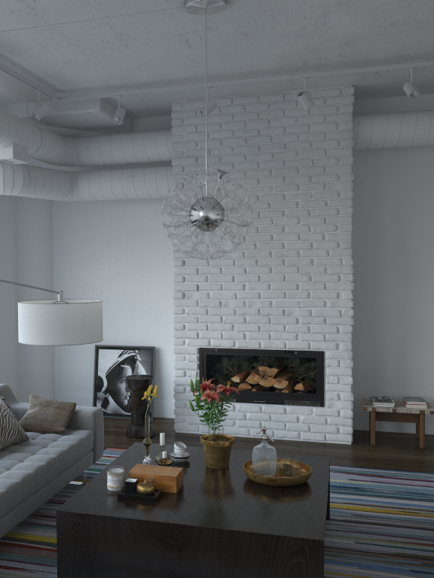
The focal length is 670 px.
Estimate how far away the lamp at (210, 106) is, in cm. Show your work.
Endpoints: (215, 100), (201, 115)
True span ≈ 17.4 cm
Span in the image = √((215 - 201)² + (115 - 100)²) = 21 px
Distance from the camera = focal length × true span / span in the image = 670 × 17.4 / 21 = 555.1 cm
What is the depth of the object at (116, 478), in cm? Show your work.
Endpoints: (115, 467), (115, 492)
True span ≈ 14.2 cm
Span in the image = 492 - 467 = 25 px
Distance from the camera = focal length × true span / span in the image = 670 × 14.2 / 25 = 380.6 cm
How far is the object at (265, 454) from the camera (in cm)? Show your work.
Endpoints: (265, 427), (264, 475)
True span ≈ 28.0 cm
Span in the image = √((265 - 264)² + (475 - 427)²) = 48 px
Distance from the camera = focal length × true span / span in the image = 670 × 28.0 / 48 = 390.8 cm
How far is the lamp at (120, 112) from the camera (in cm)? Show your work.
Endpoints: (120, 96), (113, 121)
True span ≈ 23.5 cm
Span in the image = √((120 - 113)² + (121 - 96)²) = 26 px
Distance from the camera = focal length × true span / span in the image = 670 × 23.5 / 26 = 605.6 cm
